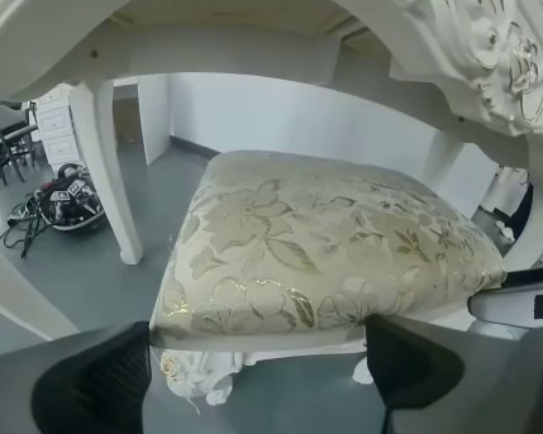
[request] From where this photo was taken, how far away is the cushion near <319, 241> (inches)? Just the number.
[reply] 4.1
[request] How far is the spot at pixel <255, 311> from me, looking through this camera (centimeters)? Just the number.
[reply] 7.9
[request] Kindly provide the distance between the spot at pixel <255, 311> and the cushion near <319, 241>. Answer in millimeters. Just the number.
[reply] 52
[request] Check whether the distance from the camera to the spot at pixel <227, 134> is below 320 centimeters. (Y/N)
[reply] Y
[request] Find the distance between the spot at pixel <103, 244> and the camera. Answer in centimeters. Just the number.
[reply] 59.2
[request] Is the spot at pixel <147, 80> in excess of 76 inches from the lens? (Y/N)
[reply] N
